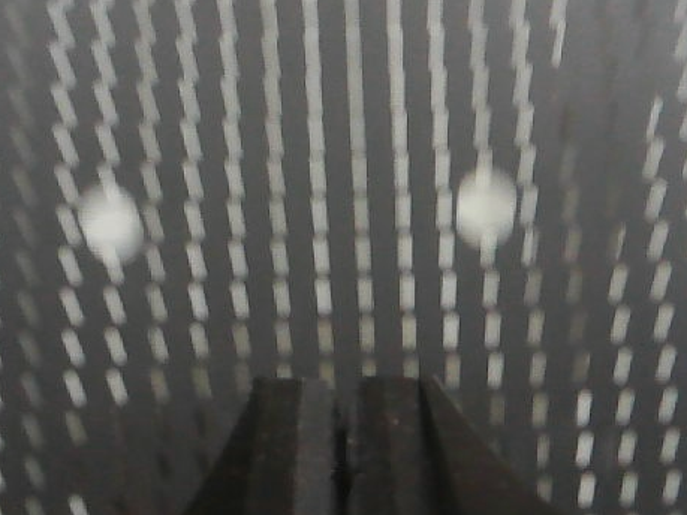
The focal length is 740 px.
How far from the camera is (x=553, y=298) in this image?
0.938 feet

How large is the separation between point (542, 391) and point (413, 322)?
55 millimetres

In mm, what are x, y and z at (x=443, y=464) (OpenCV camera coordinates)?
(11, 23, 85)

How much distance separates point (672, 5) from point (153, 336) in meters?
0.24

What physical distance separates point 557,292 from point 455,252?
42 millimetres

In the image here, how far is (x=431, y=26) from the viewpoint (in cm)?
28.9

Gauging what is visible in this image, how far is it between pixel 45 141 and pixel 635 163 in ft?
0.75

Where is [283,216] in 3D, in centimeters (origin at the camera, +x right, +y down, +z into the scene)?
(-2.4, -1.6, 28.9)

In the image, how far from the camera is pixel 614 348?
0.28 meters

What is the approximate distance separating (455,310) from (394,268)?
1.12 inches

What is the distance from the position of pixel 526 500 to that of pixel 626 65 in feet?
0.82

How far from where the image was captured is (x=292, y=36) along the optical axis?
0.29 m

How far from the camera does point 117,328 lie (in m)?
0.29

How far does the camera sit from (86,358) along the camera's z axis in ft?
0.95

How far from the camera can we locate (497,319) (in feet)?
0.94

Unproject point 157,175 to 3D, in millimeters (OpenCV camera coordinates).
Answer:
(-72, -32, 288)

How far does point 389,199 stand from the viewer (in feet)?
0.95

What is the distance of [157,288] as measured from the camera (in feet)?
0.95
